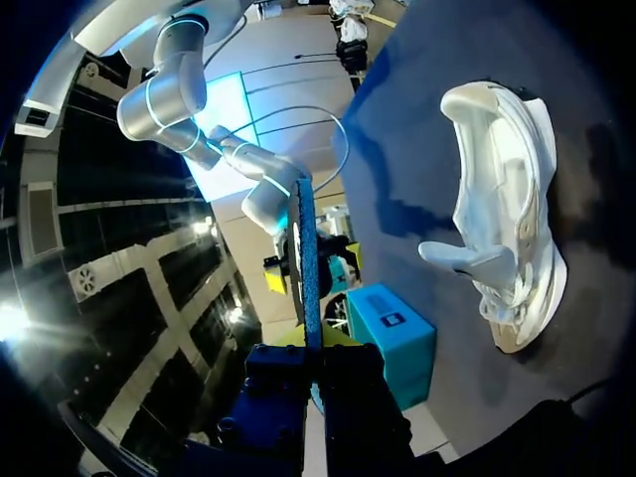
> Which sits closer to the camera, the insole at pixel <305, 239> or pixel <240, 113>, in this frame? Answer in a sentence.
Between the insole at pixel <305, 239> and pixel <240, 113>, the one closer to the camera is the insole at pixel <305, 239>.
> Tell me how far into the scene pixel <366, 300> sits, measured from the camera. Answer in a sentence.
The depth of pixel <366, 300> is 0.65 m.
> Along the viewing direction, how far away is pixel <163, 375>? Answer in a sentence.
From the lens, pixel <163, 375> is about 2.65 m away.
